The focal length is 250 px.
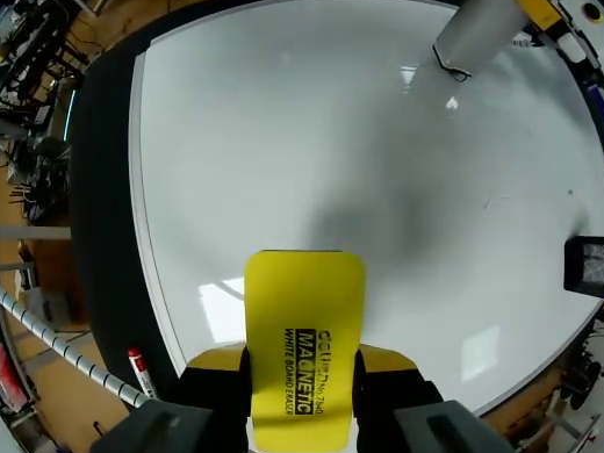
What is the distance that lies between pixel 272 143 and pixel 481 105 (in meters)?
0.242

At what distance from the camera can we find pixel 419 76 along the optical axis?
203 millimetres

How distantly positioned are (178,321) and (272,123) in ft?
0.659

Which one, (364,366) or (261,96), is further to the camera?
(261,96)

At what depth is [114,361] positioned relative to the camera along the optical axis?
0.202 metres

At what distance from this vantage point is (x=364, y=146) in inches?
7.89

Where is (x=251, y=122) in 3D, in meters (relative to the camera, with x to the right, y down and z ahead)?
(-0.045, -0.094, 0.204)

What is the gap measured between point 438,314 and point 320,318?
16.2cm

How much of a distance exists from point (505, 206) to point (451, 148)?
0.296 feet

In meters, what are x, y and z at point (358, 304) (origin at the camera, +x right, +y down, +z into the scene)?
(0.023, 0.032, 0.095)

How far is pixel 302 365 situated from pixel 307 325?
0.017 meters

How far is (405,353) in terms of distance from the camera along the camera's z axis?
0.626 ft

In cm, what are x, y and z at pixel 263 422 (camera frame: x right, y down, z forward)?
(-1.8, 8.9, 8.5)

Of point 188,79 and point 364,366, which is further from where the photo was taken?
point 188,79

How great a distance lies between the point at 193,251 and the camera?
200mm

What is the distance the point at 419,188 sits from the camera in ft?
0.648

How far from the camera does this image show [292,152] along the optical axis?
0.661 ft

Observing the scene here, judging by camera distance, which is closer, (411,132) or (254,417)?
(254,417)

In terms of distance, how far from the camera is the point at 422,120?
0.201 meters

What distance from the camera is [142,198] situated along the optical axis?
203 millimetres

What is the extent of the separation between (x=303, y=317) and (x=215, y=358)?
39 millimetres
